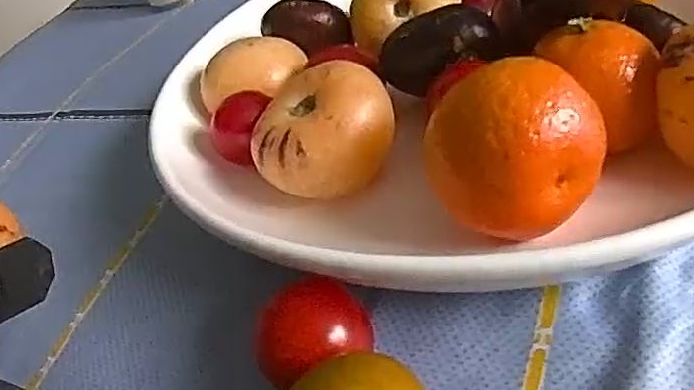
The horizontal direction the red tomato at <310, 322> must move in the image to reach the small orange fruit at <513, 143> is right.
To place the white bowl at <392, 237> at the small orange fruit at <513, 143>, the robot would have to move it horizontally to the right in the image.
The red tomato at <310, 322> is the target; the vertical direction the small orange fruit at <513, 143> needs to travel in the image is down.
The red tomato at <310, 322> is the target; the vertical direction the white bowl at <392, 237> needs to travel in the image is down.
